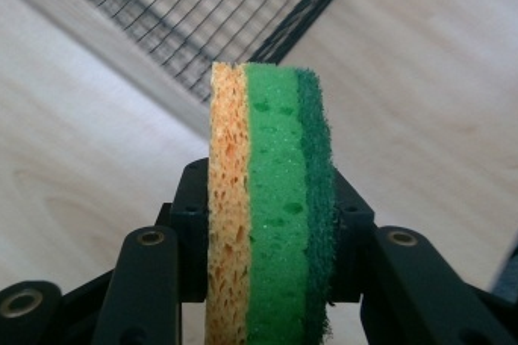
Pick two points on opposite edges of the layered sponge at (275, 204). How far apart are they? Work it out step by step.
Actual size ≈ 2.7 cm
Opposite edges: (210, 203), (334, 206)
Size in pixels = √((334 - 210)² + (206 - 203)²) = 124 px
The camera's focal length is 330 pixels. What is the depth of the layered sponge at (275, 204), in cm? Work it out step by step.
Distance = focal length · actual size / size in pixels = 330 · 2.7 / 124 = 7.2 cm
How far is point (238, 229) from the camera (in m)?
0.07
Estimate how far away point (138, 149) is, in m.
0.22
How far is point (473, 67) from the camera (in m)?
0.25
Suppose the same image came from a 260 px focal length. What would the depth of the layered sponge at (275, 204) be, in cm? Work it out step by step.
Distance = focal length · actual size / size in pixels = 260 · 2.7 / 124 = 5.7 cm
